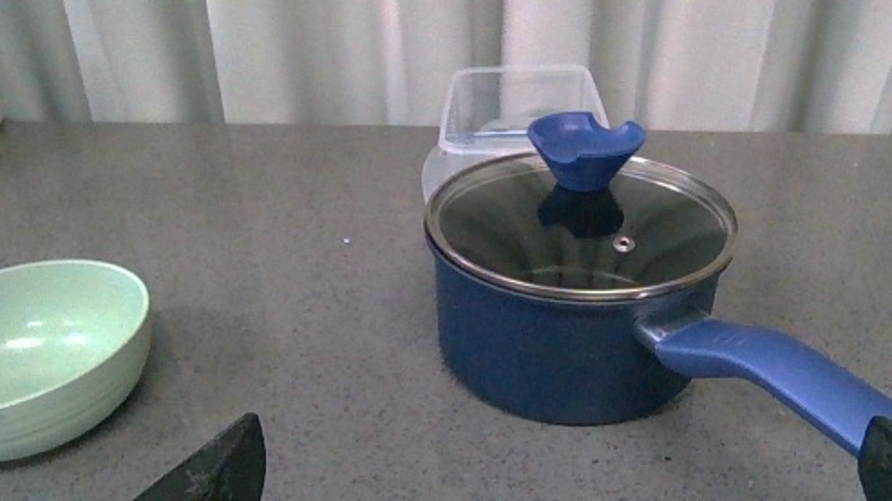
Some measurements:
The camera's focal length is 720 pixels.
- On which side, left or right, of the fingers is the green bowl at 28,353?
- The answer is left.
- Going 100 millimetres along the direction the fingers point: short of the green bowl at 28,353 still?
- yes
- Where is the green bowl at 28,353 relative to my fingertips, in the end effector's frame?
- In the gripper frame, the offset from the fingertips to the green bowl at 28,353 is 0.272 metres to the left, 0.174 metres down and 0.253 metres forward.
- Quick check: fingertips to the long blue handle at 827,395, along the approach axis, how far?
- It's 0.120 metres.
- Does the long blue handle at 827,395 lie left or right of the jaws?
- From what I can see, right.
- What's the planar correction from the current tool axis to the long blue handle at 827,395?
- Shift 0.110 metres to the right and 0.093 metres down.
